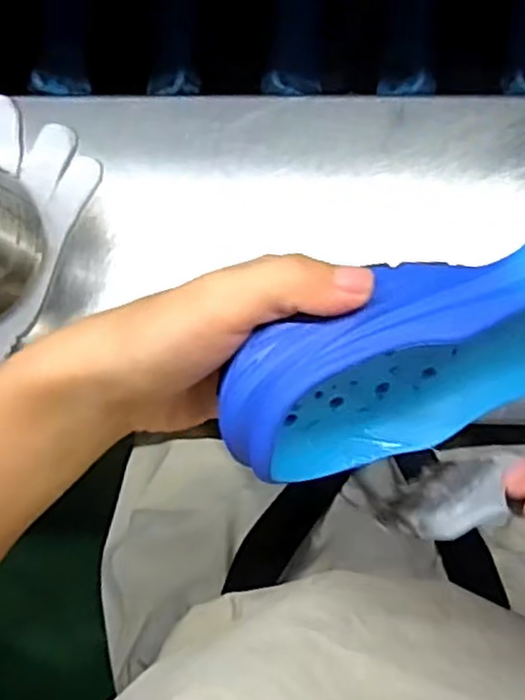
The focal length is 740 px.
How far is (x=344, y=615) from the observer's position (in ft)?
1.06

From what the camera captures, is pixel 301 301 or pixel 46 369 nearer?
pixel 301 301

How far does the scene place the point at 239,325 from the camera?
0.775ft

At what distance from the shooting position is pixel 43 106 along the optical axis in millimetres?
585

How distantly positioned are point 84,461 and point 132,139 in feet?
1.13

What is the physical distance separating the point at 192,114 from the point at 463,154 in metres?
0.20

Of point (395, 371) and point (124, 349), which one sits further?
point (395, 371)

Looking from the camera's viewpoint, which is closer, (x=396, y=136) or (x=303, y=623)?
(x=303, y=623)

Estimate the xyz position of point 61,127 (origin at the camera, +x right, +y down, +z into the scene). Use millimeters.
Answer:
(-147, -165, 580)

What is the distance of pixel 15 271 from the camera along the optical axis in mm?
550

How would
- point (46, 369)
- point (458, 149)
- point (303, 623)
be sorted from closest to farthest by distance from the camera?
1. point (46, 369)
2. point (303, 623)
3. point (458, 149)

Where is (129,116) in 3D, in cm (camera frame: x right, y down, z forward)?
(-9.6, -17.1, 56.9)

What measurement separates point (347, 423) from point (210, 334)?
0.08 m

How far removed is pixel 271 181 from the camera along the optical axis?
0.56 meters

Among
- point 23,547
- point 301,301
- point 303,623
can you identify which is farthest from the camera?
point 23,547

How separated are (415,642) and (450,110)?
38.4 centimetres

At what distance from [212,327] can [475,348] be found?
11.2 centimetres

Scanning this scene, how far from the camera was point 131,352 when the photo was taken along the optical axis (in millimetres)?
246

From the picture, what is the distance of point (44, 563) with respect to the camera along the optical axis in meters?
1.36

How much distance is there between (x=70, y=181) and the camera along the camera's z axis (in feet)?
1.89

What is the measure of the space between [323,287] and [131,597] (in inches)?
14.99

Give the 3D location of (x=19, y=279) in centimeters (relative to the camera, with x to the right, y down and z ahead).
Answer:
(-17.1, -4.9, 55.8)

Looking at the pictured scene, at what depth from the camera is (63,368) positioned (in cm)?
26.2
